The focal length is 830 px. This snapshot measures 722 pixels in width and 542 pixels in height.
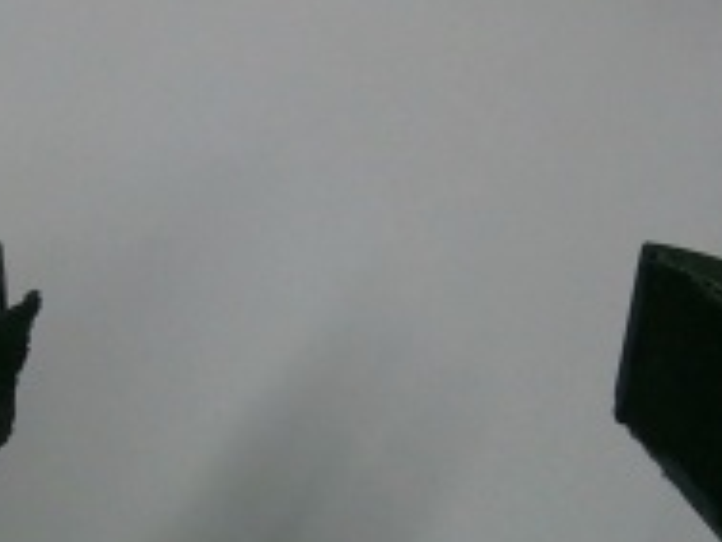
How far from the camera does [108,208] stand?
214 millimetres

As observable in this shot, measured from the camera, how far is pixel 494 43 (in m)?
0.289

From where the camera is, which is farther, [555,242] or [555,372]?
[555,242]

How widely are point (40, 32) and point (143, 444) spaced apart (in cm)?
13.7

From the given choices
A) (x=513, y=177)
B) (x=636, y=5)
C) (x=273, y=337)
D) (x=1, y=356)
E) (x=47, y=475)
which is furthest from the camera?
(x=636, y=5)

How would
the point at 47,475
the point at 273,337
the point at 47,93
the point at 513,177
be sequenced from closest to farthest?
1. the point at 47,475
2. the point at 273,337
3. the point at 47,93
4. the point at 513,177

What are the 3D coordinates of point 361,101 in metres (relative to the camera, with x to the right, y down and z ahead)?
(-0.001, -0.053, 0.258)

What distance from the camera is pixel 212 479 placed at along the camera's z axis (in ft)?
0.595

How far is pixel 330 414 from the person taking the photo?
19.8 centimetres

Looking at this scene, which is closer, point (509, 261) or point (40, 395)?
point (40, 395)

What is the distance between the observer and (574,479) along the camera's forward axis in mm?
205

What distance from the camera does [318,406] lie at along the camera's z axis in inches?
7.79

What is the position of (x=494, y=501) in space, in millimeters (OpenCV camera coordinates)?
(29, 52, 196)

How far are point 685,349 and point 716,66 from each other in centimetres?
25.3

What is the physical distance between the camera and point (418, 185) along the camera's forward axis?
0.245m

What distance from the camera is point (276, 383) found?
0.198m

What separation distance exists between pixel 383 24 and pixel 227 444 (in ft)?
0.525

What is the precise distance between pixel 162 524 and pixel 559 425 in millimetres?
99

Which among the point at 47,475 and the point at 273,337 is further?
the point at 273,337

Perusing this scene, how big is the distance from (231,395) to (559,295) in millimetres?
96

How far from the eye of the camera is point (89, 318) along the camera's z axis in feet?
0.639

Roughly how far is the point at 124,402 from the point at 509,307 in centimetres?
10.5

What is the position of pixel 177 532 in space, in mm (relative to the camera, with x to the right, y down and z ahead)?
(-39, 55, 173)
